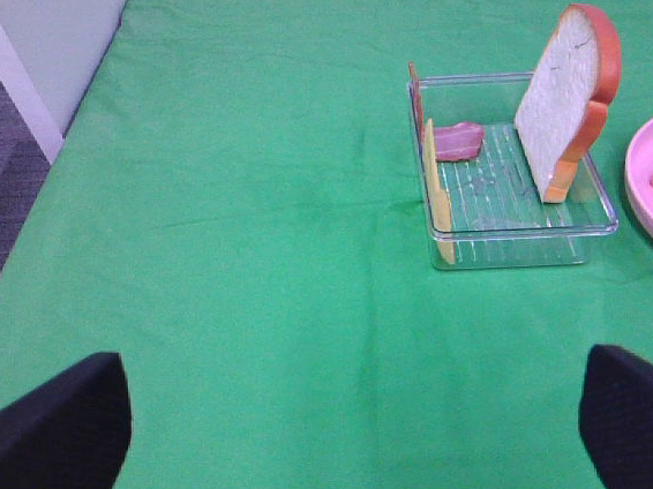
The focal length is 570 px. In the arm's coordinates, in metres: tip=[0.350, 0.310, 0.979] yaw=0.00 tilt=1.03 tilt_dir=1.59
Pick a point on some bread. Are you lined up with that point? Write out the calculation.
Bread: at (562, 108)
Spot straight below the gripper: below the image
Offset right in the image ≈ 0.160 m
Offset up in the image ≈ 0.305 m
Image right, in the arm's axes = (cos(yaw), sin(yaw)) = (cos(0.00), sin(0.00)) = (1.000, 0.000)
Image up, in the arm's axes = (-sin(yaw), cos(yaw)) = (0.000, 1.000)
Move = offset right × image right + offset up × image up = 0.160 × (1.000, 0.000) + 0.305 × (0.000, 1.000) = (0.160, 0.305) m
New position = tip + move = (0.350, 0.310) + (0.160, 0.305) = (0.510, 0.615) m
Length of the move = √(0.160² + 0.305²) = 0.344 m
Lined up (within 0.02 m)? 0.344 ≥ 0.02, so no
